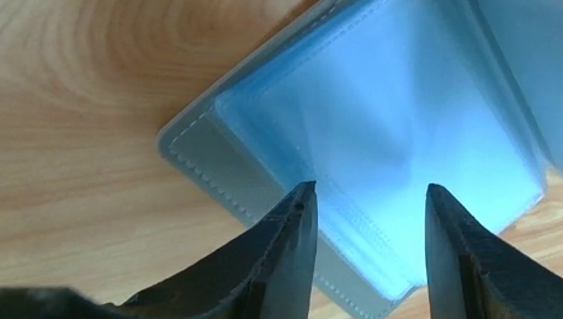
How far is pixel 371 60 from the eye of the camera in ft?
0.451

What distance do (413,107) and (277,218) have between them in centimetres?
5.5

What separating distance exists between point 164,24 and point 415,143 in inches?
2.95

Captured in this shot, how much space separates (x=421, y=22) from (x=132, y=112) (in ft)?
0.251

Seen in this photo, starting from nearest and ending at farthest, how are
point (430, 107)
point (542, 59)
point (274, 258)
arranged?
1. point (274, 258)
2. point (542, 59)
3. point (430, 107)

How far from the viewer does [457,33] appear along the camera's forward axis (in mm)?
138

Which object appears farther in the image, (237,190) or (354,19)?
(237,190)

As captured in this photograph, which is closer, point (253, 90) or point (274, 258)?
point (274, 258)

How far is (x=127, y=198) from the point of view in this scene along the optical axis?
0.150 metres

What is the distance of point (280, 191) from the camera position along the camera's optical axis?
0.155 m

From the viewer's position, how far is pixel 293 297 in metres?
0.104

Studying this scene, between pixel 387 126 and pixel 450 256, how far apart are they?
0.192ft

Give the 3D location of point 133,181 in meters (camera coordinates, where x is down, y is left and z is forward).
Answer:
(0.006, 0.038, 0.148)

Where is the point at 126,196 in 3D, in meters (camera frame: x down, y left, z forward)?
(0.010, 0.040, 0.150)

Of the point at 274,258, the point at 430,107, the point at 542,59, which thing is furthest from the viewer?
the point at 430,107

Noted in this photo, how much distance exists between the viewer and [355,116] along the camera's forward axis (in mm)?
145

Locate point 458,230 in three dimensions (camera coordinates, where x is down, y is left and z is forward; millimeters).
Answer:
(14, -35, 102)

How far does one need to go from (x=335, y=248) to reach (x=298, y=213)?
56mm

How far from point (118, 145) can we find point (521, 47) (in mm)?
106

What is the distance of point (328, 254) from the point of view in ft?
0.559

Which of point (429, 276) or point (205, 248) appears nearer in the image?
point (429, 276)

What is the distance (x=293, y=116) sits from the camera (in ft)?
0.468

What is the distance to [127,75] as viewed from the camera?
0.439 feet
